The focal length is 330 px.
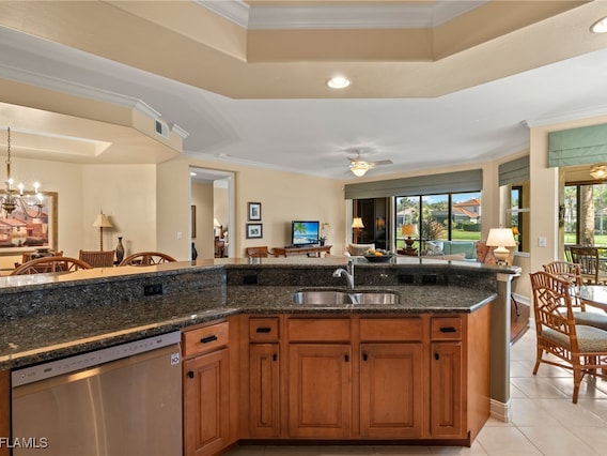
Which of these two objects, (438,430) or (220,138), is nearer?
(438,430)

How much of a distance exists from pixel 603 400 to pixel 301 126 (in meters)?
4.21

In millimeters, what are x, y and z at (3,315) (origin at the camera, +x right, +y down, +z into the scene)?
(-1533, 447, 1734)

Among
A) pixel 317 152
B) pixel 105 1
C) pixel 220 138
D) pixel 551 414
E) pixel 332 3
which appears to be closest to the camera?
pixel 105 1

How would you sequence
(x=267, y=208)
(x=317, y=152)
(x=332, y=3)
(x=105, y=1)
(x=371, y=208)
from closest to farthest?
(x=105, y=1), (x=332, y=3), (x=317, y=152), (x=267, y=208), (x=371, y=208)

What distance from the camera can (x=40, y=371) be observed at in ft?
4.32

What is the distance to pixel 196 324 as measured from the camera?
178 centimetres

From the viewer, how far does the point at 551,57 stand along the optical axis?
1.98 metres

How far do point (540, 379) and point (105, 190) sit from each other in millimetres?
6581

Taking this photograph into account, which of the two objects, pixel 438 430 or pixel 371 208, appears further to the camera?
pixel 371 208

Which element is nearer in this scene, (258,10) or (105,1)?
(105,1)

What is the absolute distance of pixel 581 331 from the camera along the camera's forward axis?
8.69 ft

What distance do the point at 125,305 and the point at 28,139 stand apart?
4207mm

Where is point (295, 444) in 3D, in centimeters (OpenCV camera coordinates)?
(-5, 136, 205)

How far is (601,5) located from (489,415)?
2554 millimetres

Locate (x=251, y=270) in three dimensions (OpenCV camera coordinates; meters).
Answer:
(-0.42, 0.35, 2.71)

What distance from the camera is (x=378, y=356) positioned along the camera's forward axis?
6.35 feet

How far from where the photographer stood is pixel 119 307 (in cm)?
200

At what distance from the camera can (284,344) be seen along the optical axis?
1959mm

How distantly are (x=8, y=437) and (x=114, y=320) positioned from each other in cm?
56

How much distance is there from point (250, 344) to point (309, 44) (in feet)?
6.19

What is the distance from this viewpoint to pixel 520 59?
2.00 meters

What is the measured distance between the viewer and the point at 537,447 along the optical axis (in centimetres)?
198
